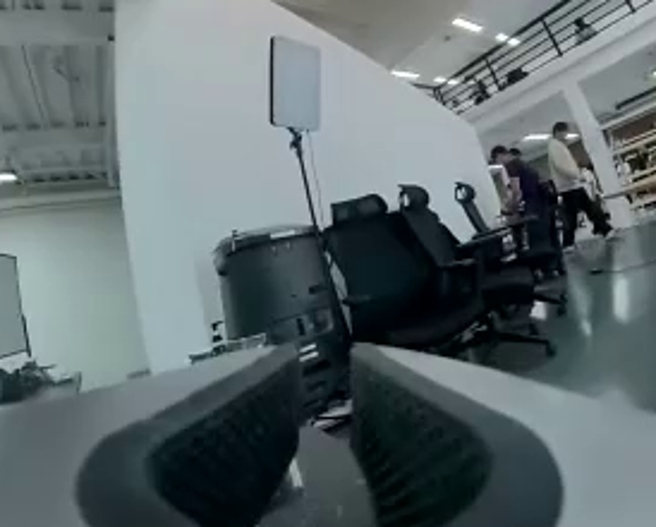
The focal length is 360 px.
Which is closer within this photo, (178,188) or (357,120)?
(178,188)

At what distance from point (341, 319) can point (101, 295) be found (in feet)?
13.08

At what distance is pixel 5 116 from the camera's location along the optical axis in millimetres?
2478

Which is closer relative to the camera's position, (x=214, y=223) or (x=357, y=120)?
(x=214, y=223)

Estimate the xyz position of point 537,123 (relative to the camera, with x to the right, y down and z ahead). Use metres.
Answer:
(3.805, -2.334, 5.595)

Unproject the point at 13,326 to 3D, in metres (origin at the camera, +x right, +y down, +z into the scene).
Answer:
(-2.978, 0.780, 2.896)

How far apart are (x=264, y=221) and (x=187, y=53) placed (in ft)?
4.64

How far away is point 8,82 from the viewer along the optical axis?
6.711ft

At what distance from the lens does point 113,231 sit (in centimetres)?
462.7

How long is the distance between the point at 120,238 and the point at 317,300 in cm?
399.8

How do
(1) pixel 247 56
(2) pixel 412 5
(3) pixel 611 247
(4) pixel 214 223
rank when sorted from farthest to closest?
1. (2) pixel 412 5
2. (3) pixel 611 247
3. (1) pixel 247 56
4. (4) pixel 214 223

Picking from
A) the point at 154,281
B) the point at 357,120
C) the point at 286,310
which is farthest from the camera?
the point at 357,120

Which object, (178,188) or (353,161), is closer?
(178,188)

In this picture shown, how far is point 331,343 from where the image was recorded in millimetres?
1893

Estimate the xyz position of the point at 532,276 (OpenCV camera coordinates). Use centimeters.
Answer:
(115.7, 11.6, 194.0)

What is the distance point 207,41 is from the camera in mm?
2399

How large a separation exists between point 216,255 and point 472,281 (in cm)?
136.5

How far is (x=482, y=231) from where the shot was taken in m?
2.71

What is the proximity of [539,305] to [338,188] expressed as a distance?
1.87m

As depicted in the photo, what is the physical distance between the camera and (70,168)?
12.941 feet

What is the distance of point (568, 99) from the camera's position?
174.45 inches

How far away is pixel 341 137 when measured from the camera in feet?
9.61

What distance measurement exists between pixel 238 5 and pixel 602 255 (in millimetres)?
4721
